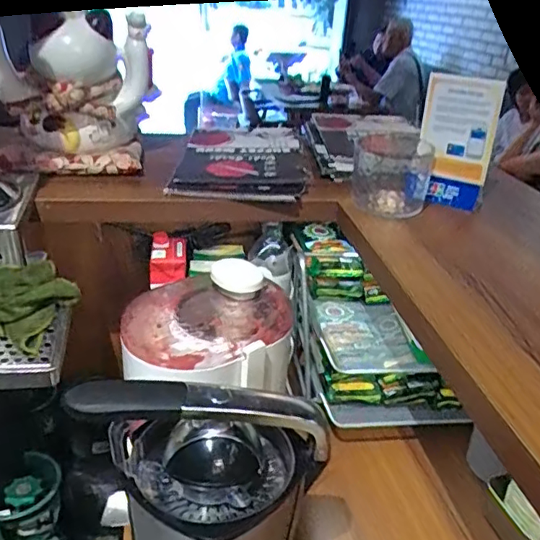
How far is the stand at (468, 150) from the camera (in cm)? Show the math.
Opposite edges: (469, 76), (443, 205)
Actual size ≈ 19.6 cm
Apparent size = √((469 − 443)² + (205 − 76)²) = 132 px
Focal length ≈ 570 px
Distance = focal length × actual size / apparent size = 570 × 19.6 / 132 = 84.6 cm
